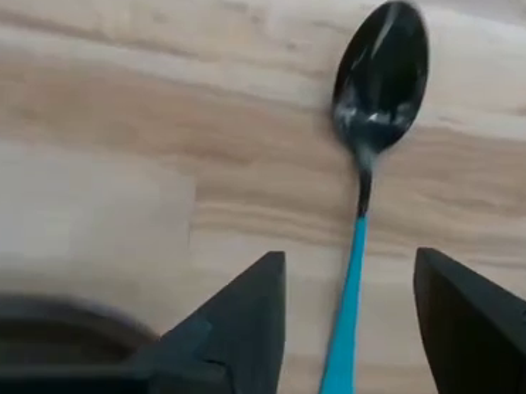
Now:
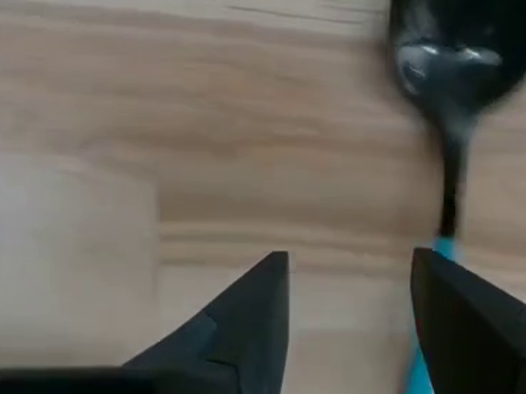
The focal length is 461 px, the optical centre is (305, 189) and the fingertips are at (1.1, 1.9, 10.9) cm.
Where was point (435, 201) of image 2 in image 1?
[354, 200]
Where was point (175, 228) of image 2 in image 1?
[204, 206]
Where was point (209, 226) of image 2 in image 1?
[224, 206]
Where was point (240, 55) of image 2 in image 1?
[252, 112]
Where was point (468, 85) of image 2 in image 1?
[373, 134]
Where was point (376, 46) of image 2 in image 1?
[325, 112]
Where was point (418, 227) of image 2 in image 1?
[345, 214]
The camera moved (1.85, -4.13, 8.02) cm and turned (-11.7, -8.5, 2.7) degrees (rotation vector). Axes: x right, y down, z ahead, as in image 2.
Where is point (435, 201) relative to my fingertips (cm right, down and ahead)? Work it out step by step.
In image 1: (354, 200)
Lens distortion: small
Corrected for the turn = (354, 200) rotated by (11.7, 8.5, -2.7) degrees = (425, 100)
Parallax in y = 100 - 201 = -101 px
Pixels from centre = 100 - 189 = -89 px
Depth = (focal length × move down - pixels from centre × move ahead) / parallax = (461 × (-4.13) - (-89) × 8.02) / (-101) = (-1903.93 - (-713.78)) / (-101) = -1190.15 / (-101) = 11.8 cm
Right of the camera = (x - centre x) × depth / focal length = (435 - 305) × 11.8 / 461 = 3.3 cm
Down from the camera = (y - centre y) × depth / focal length = (201 - 189) × 11.8 / 461 = 0.3 cm
From the fingertips = (right, down, depth) - fingertips = (3.3, 0.3, 11.8) - (1.1, 1.9, 10.9) = (2.2, -1.6, 0.9) cm
Would closing now pinch that exact spot? maybe
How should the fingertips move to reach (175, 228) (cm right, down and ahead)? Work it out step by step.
In image 1: (204, 206)
Lens distortion: small
Corrected for the turn = (204, 206) rotated by (11.7, 8.5, -2.7) degrees = (272, 115)
Parallax in y = 115 - 228 = -113 px
Pixels from centre = 115 - 189 = -74 px
Depth = (focal length × move down - pixels from centre × move ahead) / parallax = (461 × (-4.13) - (-74) × 8.02) / (-113) = (-1903.93 - (-593.48)) / (-113) = -1310.45 / (-113) = 11.6 cm
Right of the camera = (x - centre x) × depth / focal length = (175 - 305) × 11.6 / 461 = -3.3 cm
Down from the camera = (y - centre y) × depth / focal length = (228 - 189) × 11.6 / 461 = 1.0 cm
From the fingertips = (right, down, depth) - fingertips = (-3.3, 1.0, 11.6) - (1.1, 1.9, 10.9) = (-4.4, -0.9, 0.7) cm
Would closing now pinch that exact spot? maybe
